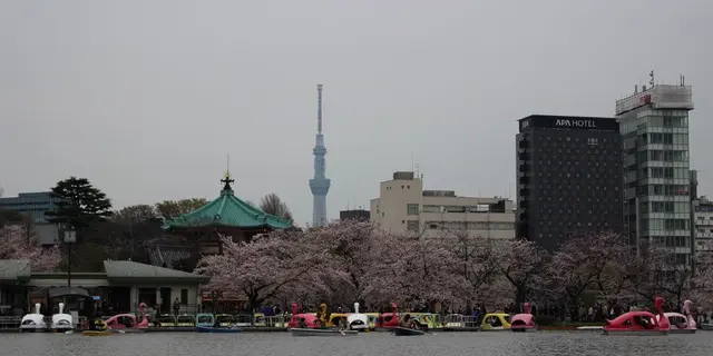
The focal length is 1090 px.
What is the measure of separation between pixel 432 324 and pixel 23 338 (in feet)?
92.9

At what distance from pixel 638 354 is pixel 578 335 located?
20963 mm

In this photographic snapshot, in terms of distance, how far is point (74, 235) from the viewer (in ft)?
247

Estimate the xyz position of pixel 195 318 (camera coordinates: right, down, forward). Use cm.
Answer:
(-1116, 977, 7544)

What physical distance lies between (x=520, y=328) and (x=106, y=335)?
2766cm

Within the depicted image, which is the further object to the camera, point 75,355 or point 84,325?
point 84,325

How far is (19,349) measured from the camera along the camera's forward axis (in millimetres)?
49875

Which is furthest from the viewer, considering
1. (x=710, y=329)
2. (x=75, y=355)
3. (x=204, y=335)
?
(x=710, y=329)

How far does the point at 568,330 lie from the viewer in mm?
76562

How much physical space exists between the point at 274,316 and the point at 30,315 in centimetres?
1679

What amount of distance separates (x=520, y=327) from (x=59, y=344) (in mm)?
32540

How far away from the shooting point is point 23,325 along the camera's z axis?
227ft

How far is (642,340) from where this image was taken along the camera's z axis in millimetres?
57844

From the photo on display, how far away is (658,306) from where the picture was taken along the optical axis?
65.8 metres

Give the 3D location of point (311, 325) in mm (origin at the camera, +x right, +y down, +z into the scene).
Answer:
(-2909, 9517, 70188)

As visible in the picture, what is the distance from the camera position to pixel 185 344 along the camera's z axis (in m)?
55.0

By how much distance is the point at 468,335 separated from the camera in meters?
67.8

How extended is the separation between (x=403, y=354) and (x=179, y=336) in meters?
20.5

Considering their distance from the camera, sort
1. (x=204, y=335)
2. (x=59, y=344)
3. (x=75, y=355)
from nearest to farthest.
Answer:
(x=75, y=355)
(x=59, y=344)
(x=204, y=335)

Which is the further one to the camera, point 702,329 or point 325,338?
point 702,329

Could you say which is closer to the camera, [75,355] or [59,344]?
[75,355]

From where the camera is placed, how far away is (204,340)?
192ft

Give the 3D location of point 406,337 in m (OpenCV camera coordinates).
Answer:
(2.89, 9.32, 63.47)
